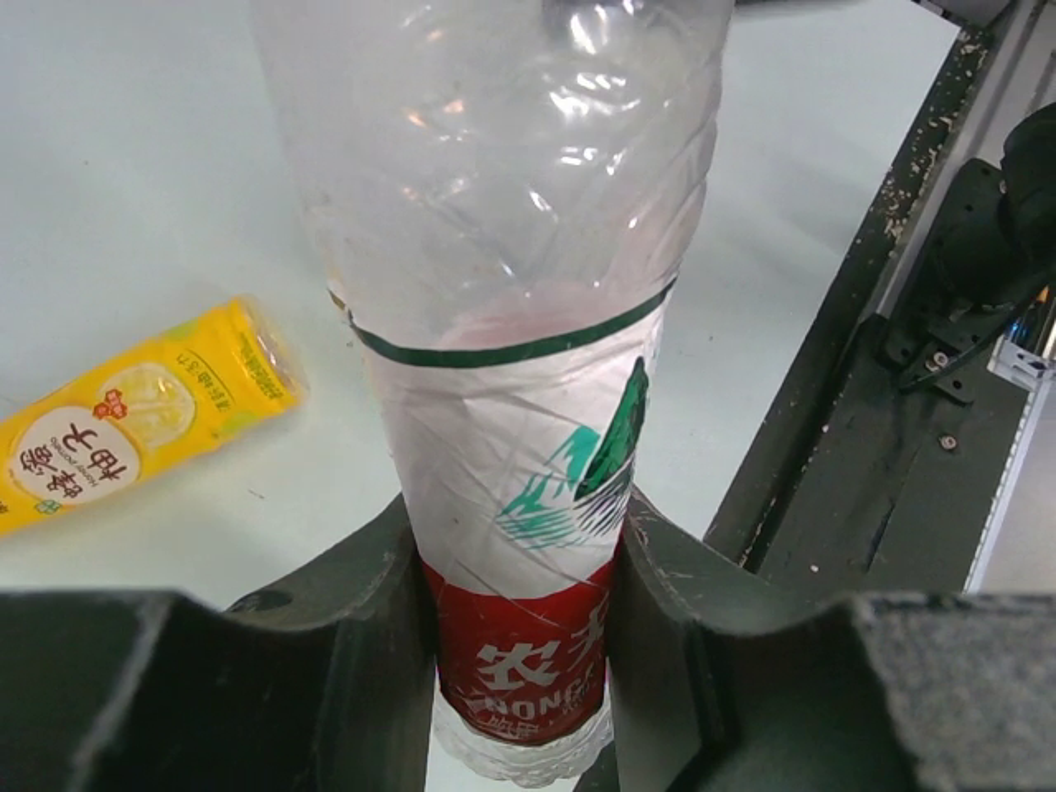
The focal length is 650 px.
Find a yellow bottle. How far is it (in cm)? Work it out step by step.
Position in the image: (170, 400)
Edges: (107, 363), (159, 472)
Apparent size = √((159 - 107)² + (472 - 363)²) = 121 px
Actual size ≈ 6.0 cm
Depth = focal length · actual size / apparent size = 650 · 6.0 / 121 = 32.2 cm
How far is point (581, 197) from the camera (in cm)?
6.6
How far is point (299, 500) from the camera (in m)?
0.371
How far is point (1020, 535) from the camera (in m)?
0.410
